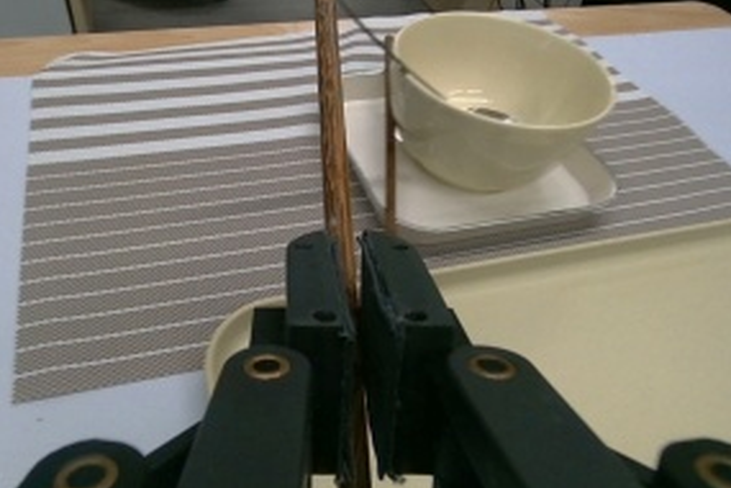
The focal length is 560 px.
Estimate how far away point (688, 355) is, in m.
0.262
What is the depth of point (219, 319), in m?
0.258
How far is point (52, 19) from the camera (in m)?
1.319
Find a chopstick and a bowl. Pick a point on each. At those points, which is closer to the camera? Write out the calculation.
Chopstick: at (355, 486), depth ~ 8.7 cm
Bowl: at (504, 91), depth ~ 35.4 cm
Comparison: 8.7 < 35.4
Answer: chopstick
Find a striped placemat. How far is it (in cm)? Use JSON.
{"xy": [175, 175], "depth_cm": 32.3}
